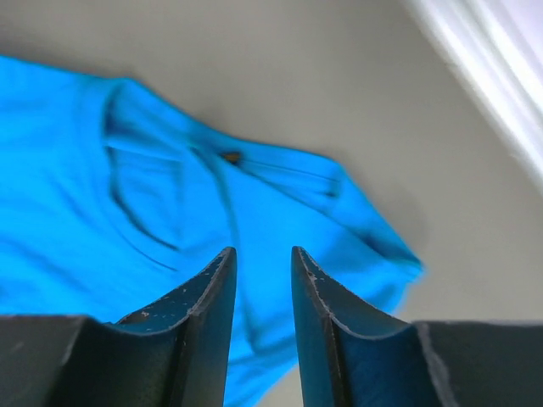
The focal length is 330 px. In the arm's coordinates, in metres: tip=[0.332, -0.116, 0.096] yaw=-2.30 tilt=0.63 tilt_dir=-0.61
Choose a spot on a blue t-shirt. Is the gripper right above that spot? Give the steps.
Blue t-shirt: at (123, 197)
Spot straight below the gripper: (274, 209)
Error right in the image ≈ -0.103 m
Error up in the image ≈ 0.006 m
Image right, in the arm's axes = (cos(yaw), sin(yaw)) = (cos(-2.30), sin(-2.30)) = (-0.666, -0.746)
Image up, in the arm's axes = (-sin(yaw), cos(yaw)) = (0.746, -0.666)
Move = error right * image right + error up * image up = -0.103 * (-0.666, -0.746) + 0.006 * (0.746, -0.666) = (0.073, 0.073) m
Goal = tip + move = (0.332, -0.116) + (0.073, 0.073) = (0.405, -0.043) m
Length of the move = sqrt(0.073^2 + 0.073^2) = 0.103 m
Lined up (within 0.02 m)? 0.103 >= 0.02, so no
